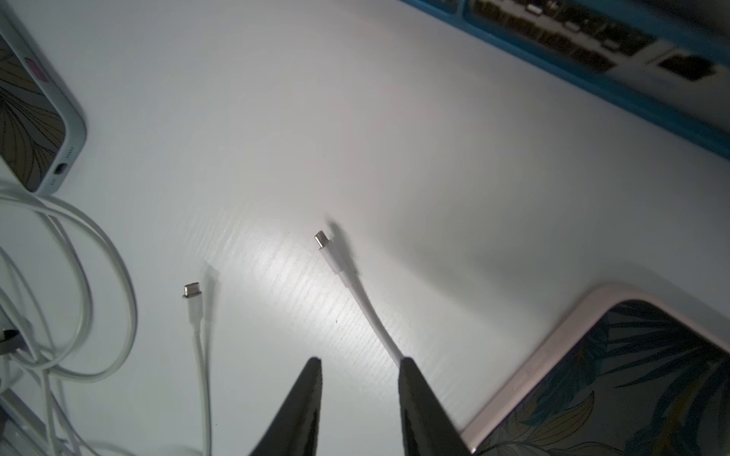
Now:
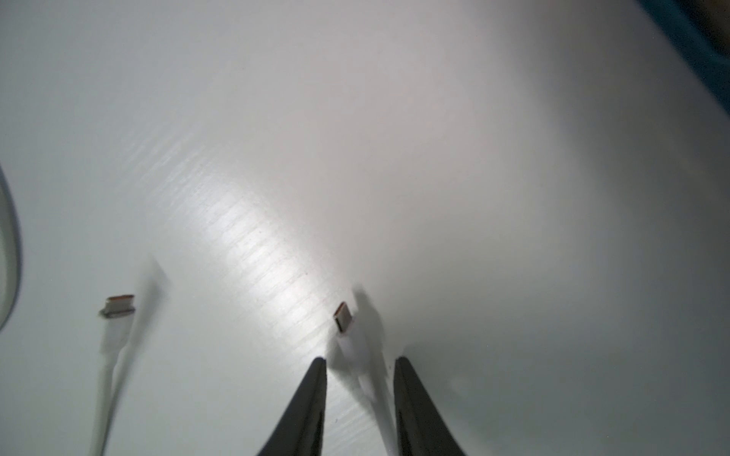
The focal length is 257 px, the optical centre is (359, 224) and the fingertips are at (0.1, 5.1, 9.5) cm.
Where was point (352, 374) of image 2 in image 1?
[333, 272]
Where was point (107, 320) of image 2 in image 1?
[187, 299]
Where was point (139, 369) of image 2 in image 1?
[215, 336]
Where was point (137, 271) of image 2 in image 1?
[197, 271]
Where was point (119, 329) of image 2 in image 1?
[196, 305]
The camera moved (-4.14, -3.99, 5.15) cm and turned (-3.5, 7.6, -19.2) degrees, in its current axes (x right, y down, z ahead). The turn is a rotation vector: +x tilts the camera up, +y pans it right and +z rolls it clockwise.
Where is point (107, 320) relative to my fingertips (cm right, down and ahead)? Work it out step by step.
In image 1: (187, 299)
Lens distortion: small
Without the rotation = (187, 299) rotated by (3.5, -7.6, 19.2) degrees = (120, 217)
Parallax in y = 217 - 320 = -103 px
Pixels from centre = 217 - 224 = -7 px
Depth = (focal length * move down - pixels from centre * move ahead) / parallax = (257 * (-3.99) - (-7) * 5.15) / (-103) = (-1025.43 - (-36.05)) / (-103) = -989.38 / (-103) = 9.6 cm
Right of the camera ≈ -9.5 cm
Down from the camera ≈ 3.4 cm
Offset = (right, down, depth) - fingertips = (-9.5, 3.4, 9.6) - (0.1, 5.1, 9.5) = (-9.6, -1.7, 0.1) cm
Is that point where the fingertips would close? no
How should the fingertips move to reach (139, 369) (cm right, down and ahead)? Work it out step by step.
In image 1: (215, 336)
Lens distortion: small
Without the rotation = (215, 336) rotated by (3.5, -7.6, 19.2) degrees = (141, 265)
Parallax in y = 265 - 369 = -104 px
Pixels from centre = 265 - 224 = 41 px
Depth = (focal length * move down - pixels from centre * move ahead) / parallax = (257 * (-3.99) - 41 * 5.15) / (-104) = (-1025.43 - 211.15) / (-104) = -1236.58 / (-104) = 11.9 cm
Right of the camera ≈ -10.2 cm
Down from the camera ≈ 6.3 cm
Offset = (right, down, depth) - fingertips = (-10.2, 6.3, 11.9) - (0.1, 5.1, 9.5) = (-10.3, 1.2, 2.4) cm
Is that point where the fingertips would close? no
